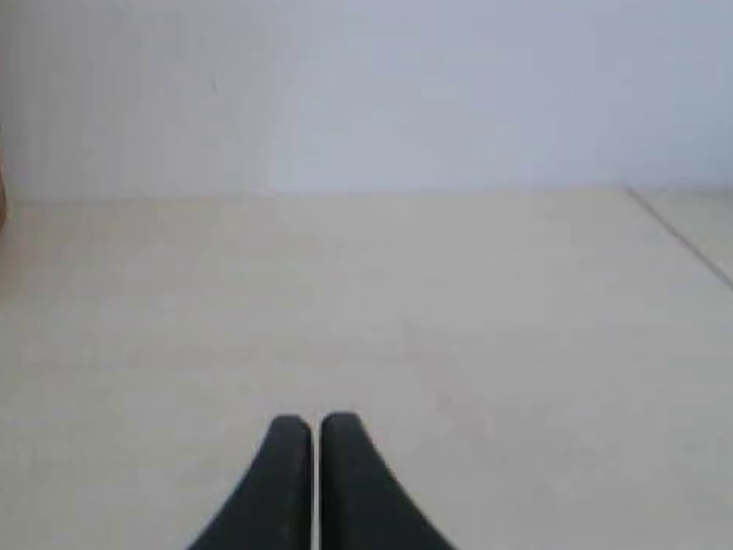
Query: So how far away from us is the point at (39, 382) in this picture? Measure in cm. Answer in a sentence.
Result: The camera's distance to the point at (39, 382) comes out to 45.3 centimetres.
Query: what is distance of the point at (319, 341) to the camera
Measure in cm. Answer in a sentence.
Result: From the viewpoint of this photo, the point at (319, 341) is 50.8 centimetres away.
Query: I'm trying to tell which is farther from the camera, the point at (499, 62) or the point at (659, 308). Answer in a sentence.
Result: Comparing the point at (499, 62) with the point at (659, 308), the object at greater depth is the point at (499, 62).
Query: If you stretched a string from the point at (39, 382) straight to the point at (319, 341), how long would it be? Measure in cm. Answer in a sentence.
Result: The straight-line distance between the point at (39, 382) and the point at (319, 341) is 17.7 centimetres.
Query: Checking: how far is the point at (582, 40) from my camera right now? Measure in cm. Answer in a sentence.
Result: The depth at the point at (582, 40) is 67.7 centimetres.
